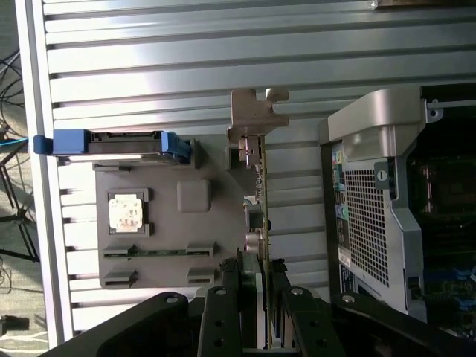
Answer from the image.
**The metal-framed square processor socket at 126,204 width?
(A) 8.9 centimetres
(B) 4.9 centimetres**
(B) 4.9 centimetres

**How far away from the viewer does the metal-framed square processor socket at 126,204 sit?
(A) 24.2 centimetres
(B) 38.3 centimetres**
(B) 38.3 centimetres

